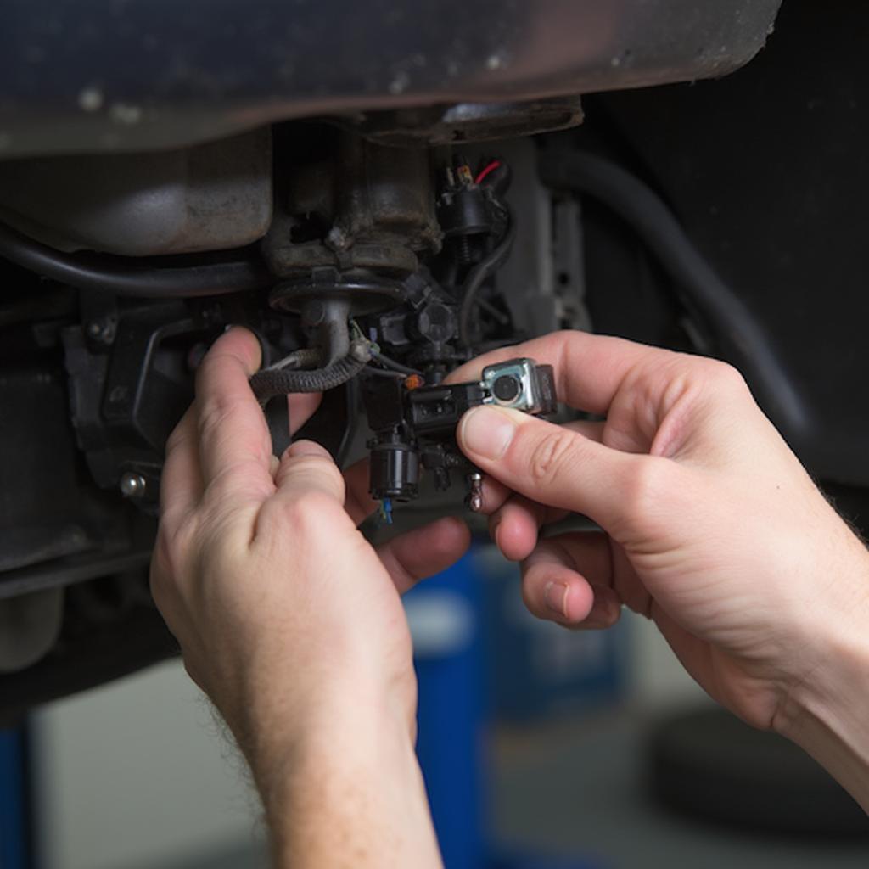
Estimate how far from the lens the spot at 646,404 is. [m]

From the lens, the spot at 646,404 is about 0.845 m away.

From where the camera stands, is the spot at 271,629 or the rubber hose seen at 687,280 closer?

Comparing the spot at 271,629 with the rubber hose seen at 687,280, the nearer to the camera is the spot at 271,629.

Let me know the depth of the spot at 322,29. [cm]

In this image, the depth of the spot at 322,29 is roughly 64.1 cm.

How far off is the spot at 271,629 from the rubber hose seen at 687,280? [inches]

A string stretched from the rubber hose seen at 687,280 to the spot at 271,629 would measure 13.4 in.

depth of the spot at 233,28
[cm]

Looking through the camera, the spot at 233,28 is about 63.3 cm away.

